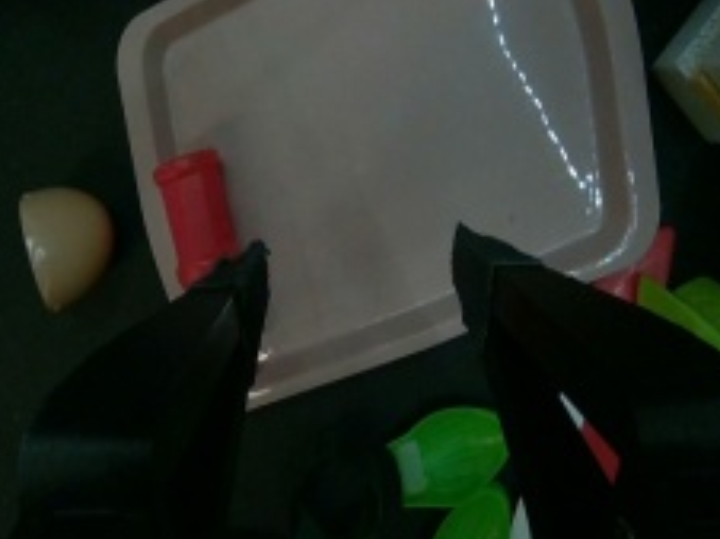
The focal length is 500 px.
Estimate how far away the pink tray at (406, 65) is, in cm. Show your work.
Actual size ≈ 22.2 cm
Opposite edges: (144, 220), (633, 18)
Size in pixels = √((633 − 144)² + (220 − 18)²) = 529 px
Distance from the camera = focal length × actual size / size in pixels = 500 × 22.2 / 529 = 21.0 cm
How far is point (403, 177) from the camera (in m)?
0.23
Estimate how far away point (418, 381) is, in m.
0.23
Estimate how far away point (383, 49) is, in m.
0.23
